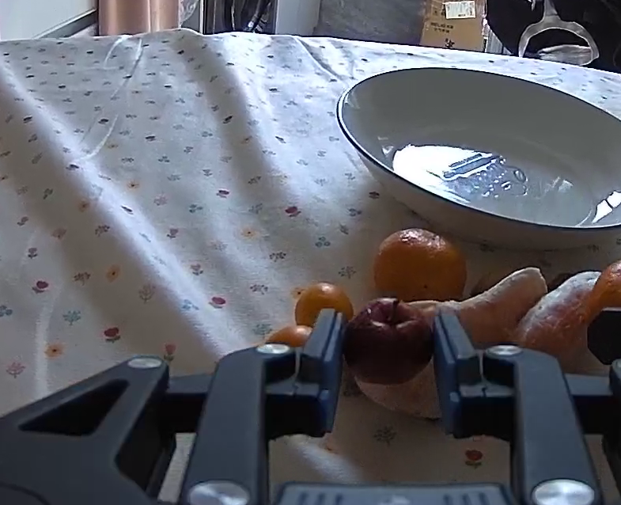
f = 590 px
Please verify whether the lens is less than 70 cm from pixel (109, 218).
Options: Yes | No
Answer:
Yes
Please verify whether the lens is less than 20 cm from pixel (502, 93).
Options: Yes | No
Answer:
No
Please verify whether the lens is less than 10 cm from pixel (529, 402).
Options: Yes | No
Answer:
Yes
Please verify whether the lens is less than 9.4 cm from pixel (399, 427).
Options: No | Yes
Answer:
No
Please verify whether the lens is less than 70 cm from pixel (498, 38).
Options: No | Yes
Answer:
No
